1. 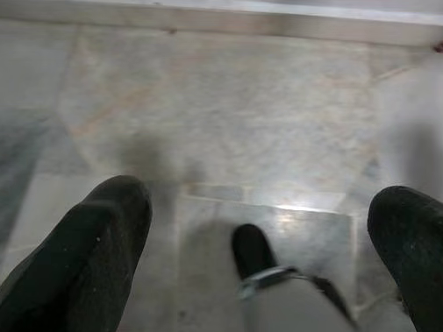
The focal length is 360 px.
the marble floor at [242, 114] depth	0.679 m
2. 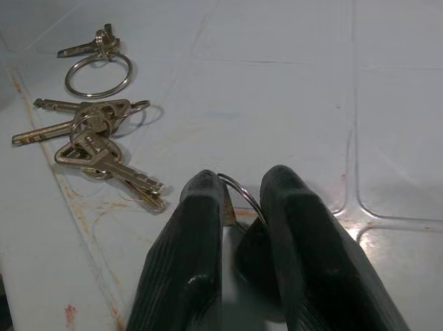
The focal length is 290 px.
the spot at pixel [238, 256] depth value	0.111 m
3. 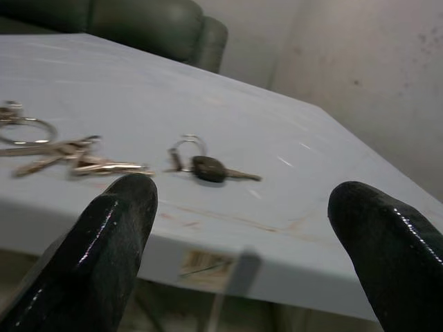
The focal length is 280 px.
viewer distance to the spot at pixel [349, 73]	0.969 m
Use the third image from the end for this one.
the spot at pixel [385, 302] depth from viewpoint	0.629 m
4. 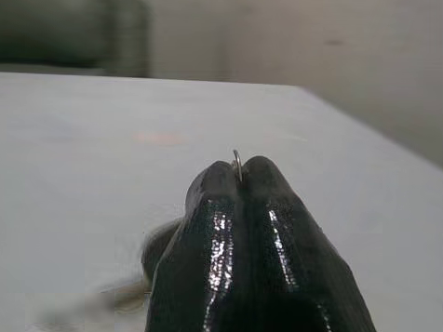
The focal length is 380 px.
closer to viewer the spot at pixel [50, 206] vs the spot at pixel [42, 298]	the spot at pixel [42, 298]
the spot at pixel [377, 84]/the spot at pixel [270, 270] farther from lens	the spot at pixel [377, 84]
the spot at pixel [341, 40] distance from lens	0.893 m
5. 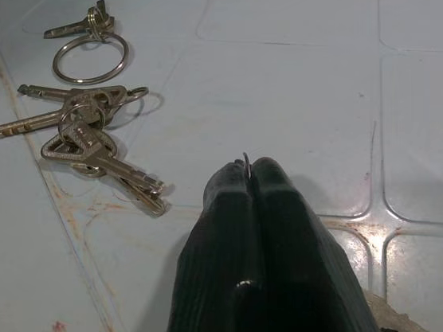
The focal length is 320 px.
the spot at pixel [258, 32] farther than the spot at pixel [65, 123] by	0.043 m
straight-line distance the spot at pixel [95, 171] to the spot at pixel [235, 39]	0.108 m
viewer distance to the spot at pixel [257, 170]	0.095 m
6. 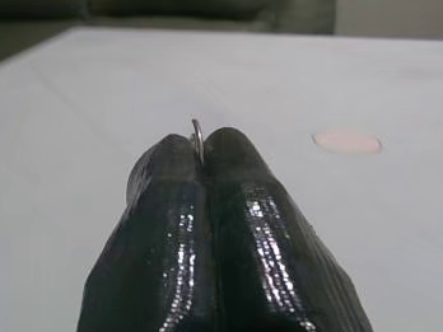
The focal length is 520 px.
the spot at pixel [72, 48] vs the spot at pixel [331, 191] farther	the spot at pixel [72, 48]
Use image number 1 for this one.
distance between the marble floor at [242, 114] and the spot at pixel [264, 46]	0.141 m
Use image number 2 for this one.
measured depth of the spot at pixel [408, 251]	0.113 m
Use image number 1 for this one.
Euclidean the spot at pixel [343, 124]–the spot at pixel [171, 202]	0.354 m
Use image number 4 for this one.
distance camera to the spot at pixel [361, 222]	0.321 m
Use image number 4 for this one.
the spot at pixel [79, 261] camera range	0.242 m
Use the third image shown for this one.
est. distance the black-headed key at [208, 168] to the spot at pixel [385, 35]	0.889 m
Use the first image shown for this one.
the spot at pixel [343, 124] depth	0.668 m
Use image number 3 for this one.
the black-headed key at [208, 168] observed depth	0.250 m
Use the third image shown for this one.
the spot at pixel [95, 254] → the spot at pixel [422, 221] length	0.078 m
